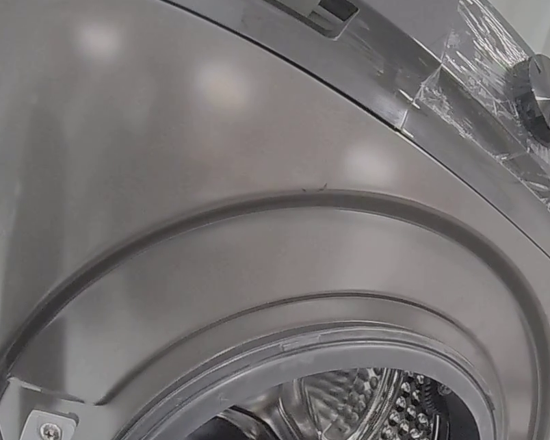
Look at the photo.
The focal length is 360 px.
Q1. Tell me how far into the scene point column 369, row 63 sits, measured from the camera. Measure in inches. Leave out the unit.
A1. 6.3

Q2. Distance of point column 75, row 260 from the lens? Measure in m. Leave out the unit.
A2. 0.138

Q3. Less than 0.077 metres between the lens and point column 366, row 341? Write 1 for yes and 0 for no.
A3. 0

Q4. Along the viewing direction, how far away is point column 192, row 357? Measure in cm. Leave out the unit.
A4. 15.8

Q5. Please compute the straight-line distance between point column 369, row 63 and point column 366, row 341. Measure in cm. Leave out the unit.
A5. 13.7

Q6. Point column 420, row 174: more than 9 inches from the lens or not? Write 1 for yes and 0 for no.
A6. 0

